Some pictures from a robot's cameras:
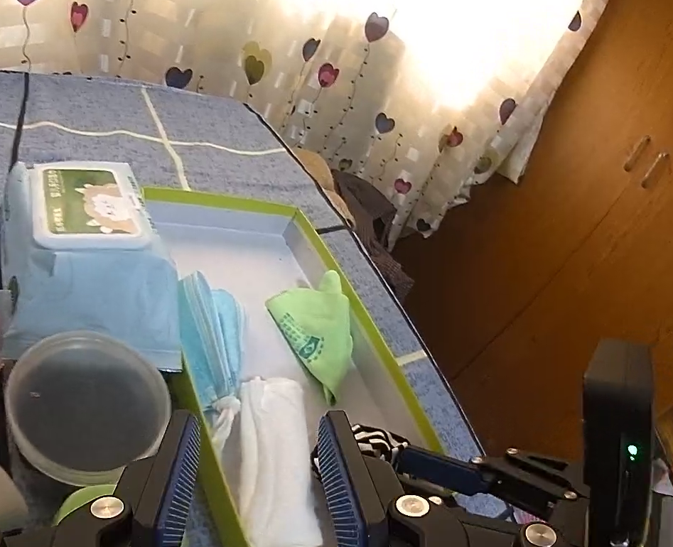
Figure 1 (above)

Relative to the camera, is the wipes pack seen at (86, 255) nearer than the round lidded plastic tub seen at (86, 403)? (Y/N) N
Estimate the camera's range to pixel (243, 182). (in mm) 455 mm
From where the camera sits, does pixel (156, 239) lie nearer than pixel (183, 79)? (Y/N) Y
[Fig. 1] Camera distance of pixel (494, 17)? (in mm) 785 mm
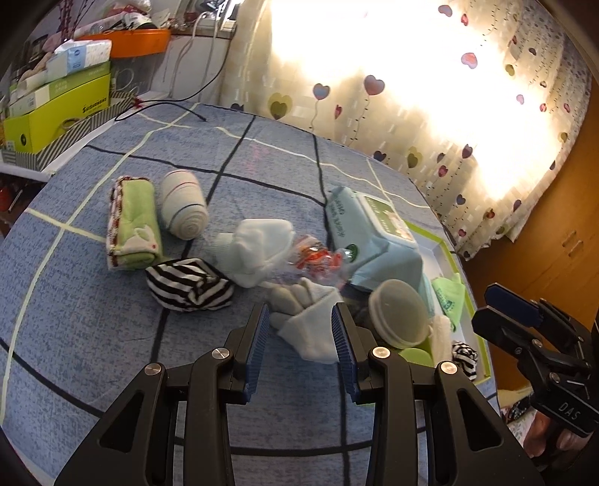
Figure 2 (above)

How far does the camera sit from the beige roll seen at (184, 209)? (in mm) 192 mm
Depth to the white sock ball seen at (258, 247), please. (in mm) 192 mm
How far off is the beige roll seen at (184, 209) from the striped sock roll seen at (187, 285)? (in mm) 73 mm
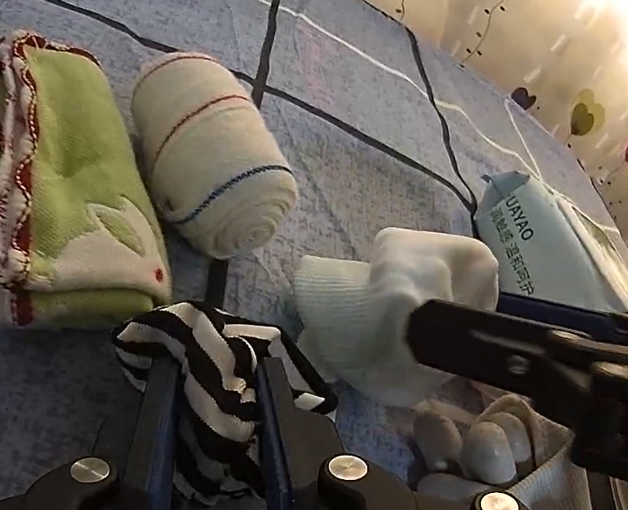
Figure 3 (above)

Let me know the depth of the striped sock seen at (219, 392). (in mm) 108 mm
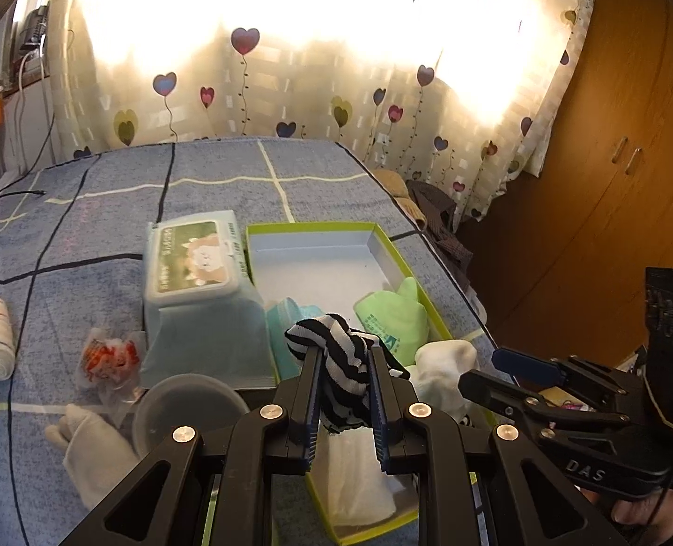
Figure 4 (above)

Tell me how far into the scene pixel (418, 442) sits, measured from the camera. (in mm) 67 mm
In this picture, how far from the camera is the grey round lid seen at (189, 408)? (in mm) 130 mm
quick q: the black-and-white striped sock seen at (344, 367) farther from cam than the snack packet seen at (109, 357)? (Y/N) N
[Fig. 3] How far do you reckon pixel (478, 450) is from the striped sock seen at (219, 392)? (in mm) 97 mm
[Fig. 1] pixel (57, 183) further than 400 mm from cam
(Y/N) N
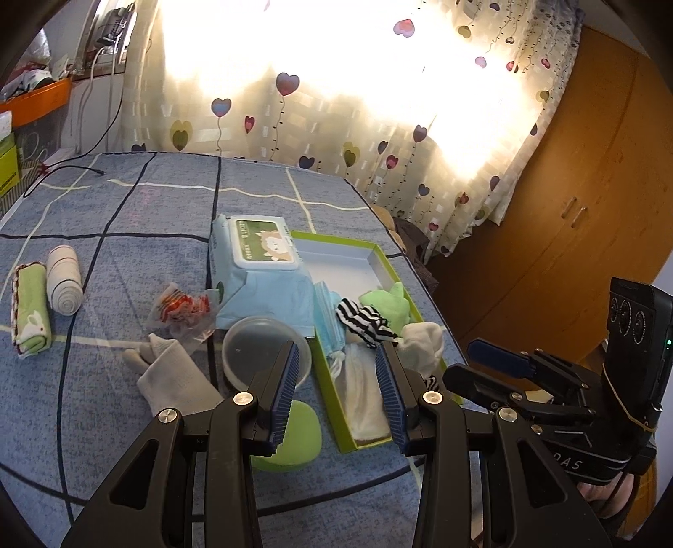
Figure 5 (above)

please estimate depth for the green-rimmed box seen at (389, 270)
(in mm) 389 mm
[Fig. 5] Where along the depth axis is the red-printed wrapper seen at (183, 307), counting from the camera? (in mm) 210 mm
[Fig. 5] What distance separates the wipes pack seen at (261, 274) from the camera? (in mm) 224 mm
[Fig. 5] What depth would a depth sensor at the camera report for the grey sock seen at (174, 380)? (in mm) 149 mm
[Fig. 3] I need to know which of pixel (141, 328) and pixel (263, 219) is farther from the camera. pixel (263, 219)
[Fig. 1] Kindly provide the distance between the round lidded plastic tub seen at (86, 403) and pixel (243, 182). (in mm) 341 mm
